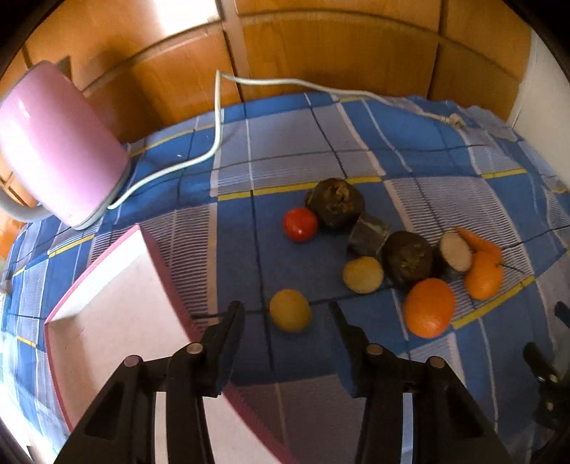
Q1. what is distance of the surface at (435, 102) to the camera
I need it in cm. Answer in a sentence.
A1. From where the picture was taken, the surface at (435, 102) is about 30.2 centimeters away.

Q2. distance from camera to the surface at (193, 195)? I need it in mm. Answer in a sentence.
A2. Looking through the camera, the surface at (193, 195) is about 204 millimeters away.

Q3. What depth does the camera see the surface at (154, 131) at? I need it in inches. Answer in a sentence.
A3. The camera is separated from the surface at (154, 131) by 12.4 inches.

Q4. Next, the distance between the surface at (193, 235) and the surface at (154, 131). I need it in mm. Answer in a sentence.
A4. The surface at (193, 235) and the surface at (154, 131) sit about 295 millimeters from each other.

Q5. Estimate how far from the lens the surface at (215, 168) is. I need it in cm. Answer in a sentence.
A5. From where the picture was taken, the surface at (215, 168) is about 22.2 centimeters away.

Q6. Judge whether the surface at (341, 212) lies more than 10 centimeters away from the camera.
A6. yes

